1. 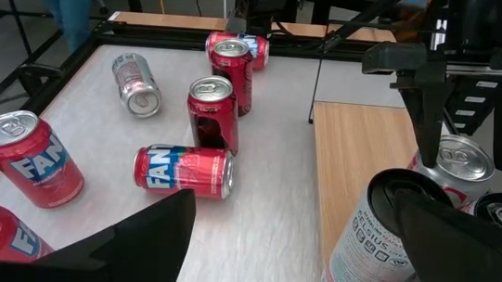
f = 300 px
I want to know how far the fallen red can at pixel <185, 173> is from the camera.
0.375 metres
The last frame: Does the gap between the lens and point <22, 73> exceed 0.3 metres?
yes
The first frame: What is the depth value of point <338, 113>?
0.478 metres
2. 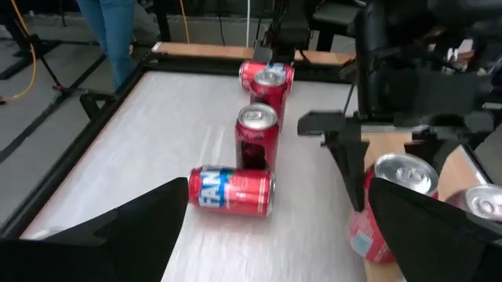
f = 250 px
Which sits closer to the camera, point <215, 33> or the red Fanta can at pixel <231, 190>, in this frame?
the red Fanta can at pixel <231, 190>
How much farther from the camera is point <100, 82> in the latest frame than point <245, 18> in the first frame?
1.449 metres
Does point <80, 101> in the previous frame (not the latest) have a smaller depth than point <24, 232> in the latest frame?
no
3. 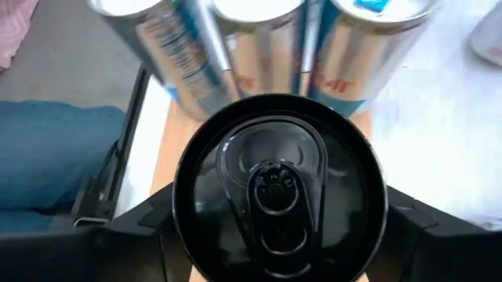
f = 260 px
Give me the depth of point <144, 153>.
0.295 metres
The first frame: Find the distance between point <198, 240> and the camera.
0.374 metres
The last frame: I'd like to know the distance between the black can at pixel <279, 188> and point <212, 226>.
0.023 metres
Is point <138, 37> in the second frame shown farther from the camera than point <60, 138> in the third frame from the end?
yes
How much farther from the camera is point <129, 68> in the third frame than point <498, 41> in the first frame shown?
1.042 metres
